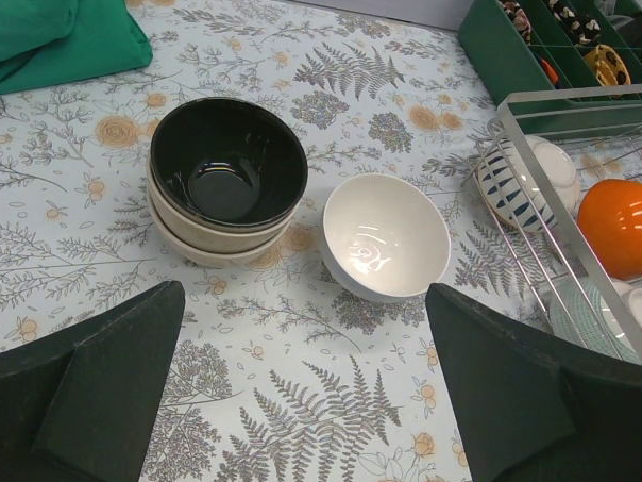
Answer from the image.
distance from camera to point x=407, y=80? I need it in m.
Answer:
0.556m.
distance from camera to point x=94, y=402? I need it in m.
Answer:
0.088m.
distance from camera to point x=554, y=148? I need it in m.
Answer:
0.448m.
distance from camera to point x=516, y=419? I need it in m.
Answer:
0.089m.
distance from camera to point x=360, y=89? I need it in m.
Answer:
0.522m.
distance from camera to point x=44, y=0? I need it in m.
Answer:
0.343m.
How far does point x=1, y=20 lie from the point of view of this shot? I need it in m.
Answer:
0.333m.
